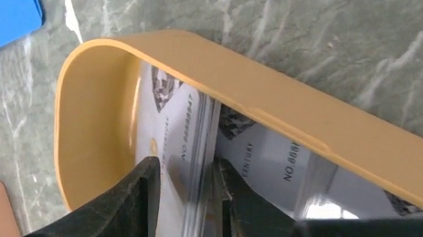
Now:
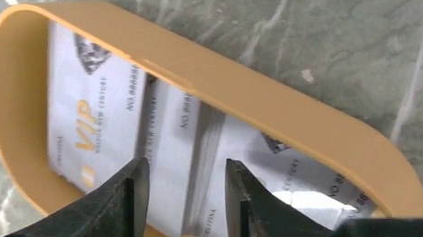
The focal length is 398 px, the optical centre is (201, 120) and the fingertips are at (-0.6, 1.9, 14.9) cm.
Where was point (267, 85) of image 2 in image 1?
[393, 135]
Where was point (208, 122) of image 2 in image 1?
[317, 175]
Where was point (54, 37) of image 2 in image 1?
[136, 74]
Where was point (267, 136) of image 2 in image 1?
[391, 194]
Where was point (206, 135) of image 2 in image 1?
[313, 189]
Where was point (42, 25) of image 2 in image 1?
[123, 61]
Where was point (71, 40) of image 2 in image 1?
[150, 76]
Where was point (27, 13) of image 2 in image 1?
[108, 48]
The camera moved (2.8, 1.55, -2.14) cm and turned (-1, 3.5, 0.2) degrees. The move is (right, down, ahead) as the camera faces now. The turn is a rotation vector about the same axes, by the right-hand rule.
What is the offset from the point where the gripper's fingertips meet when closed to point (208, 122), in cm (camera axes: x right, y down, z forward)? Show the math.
In image 1: (317, 175)
Lens distortion: small
Without the rotation = (317, 175) rotated by (1, -3.5, -0.2) degrees = (291, 167)
Disparity in x = 291 - 208 = 83 px
Pixels from centre = 291 - 201 = 90 px
Depth = (focal length * move right - pixels from centre * move ahead) / disparity = (398 * 2.8 - 90 * (-2.14)) / 83 = (1114.4 - (-192.6)) / 83 = 1307 / 83 = 15.7 cm
Right of the camera = (x - centre x) * depth / focal length = (208 - 201) * 15.7 / 398 = 0.3 cm
Down from the camera = (y - centre y) * depth / focal length = (122 - 120) * 15.7 / 398 = 0.1 cm
Offset = (right, down, depth) - fingertips = (0.3, 0.1, 15.7) - (-0.6, 1.9, 14.9) = (0.9, -1.8, 0.8) cm
Would closing now pinch that exact spot? no
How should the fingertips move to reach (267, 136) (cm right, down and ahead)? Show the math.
In image 1: (391, 194)
Lens distortion: small
Without the rotation = (391, 194) rotated by (1, -3.5, -0.2) degrees = (362, 184)
Disparity in x = 362 - 267 = 95 px
Pixels from centre = 362 - 201 = 161 px
Depth = (focal length * move right - pixels from centre * move ahead) / disparity = (398 * 2.8 - 161 * (-2.14)) / 95 = (1114.4 - (-344.54)) / 95 = 1458.94 / 95 = 15.4 cm
Right of the camera = (x - centre x) * depth / focal length = (267 - 201) * 15.4 / 398 = 2.6 cm
Down from the camera = (y - centre y) * depth / focal length = (136 - 120) * 15.4 / 398 = 0.6 cm
Offset = (right, down, depth) - fingertips = (2.6, 0.6, 15.4) - (-0.6, 1.9, 14.9) = (3.2, -1.3, 0.5) cm
Would closing now pinch that exact spot? maybe
